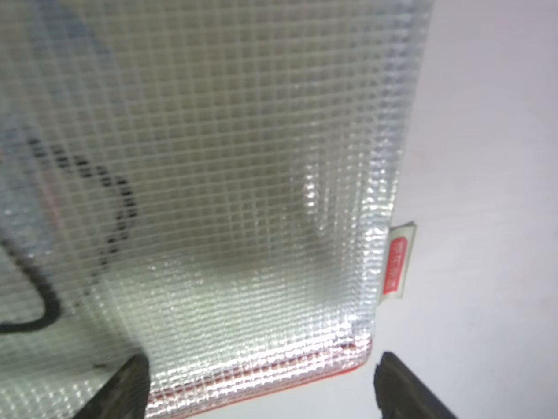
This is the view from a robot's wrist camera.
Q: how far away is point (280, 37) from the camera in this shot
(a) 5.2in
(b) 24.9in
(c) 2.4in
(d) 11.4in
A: (c)
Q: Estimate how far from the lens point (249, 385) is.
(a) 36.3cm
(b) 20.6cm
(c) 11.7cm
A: (c)
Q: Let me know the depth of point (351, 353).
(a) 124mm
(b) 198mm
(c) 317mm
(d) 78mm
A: (a)
